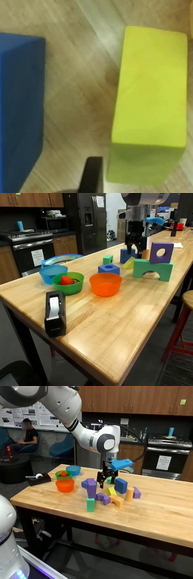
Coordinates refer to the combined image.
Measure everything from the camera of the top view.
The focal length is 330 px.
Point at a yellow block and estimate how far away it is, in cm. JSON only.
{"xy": [152, 96], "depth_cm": 17.4}
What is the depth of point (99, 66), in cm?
20.4
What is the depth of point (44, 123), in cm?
21.6
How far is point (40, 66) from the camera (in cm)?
19.0
